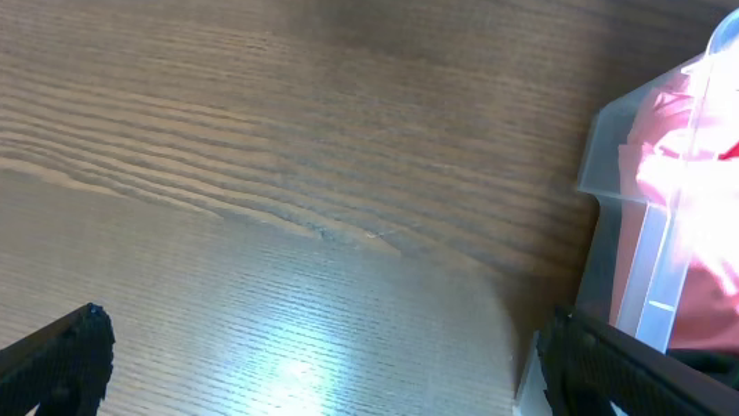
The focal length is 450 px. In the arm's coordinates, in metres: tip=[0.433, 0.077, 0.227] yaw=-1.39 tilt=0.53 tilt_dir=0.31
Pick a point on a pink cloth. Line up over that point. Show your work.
Pink cloth: at (716, 203)
Going straight down, the gripper lands at: (338, 235)
Error right in the image ~ 0.188 m
Error up in the image ~ 0.026 m
Image right, in the arm's axes = (cos(yaw), sin(yaw)) = (cos(-1.39), sin(-1.39)) = (0.180, -0.984)
Image up, in the arm's axes = (-sin(yaw), cos(yaw)) = (0.984, 0.180)
Move = error right * image right + error up * image up = 0.188 * (0.180, -0.984) + 0.026 * (0.984, 0.180) = (0.059, -0.180) m
New position = tip + move = (0.433, 0.077) + (0.059, -0.180) = (0.492, -0.103) m
Distance to move = sqrt(0.059**2 + (-0.180)**2) = 0.189 m
Lined up already (within 0.02 m)? 0.189 >= 0.02, so no
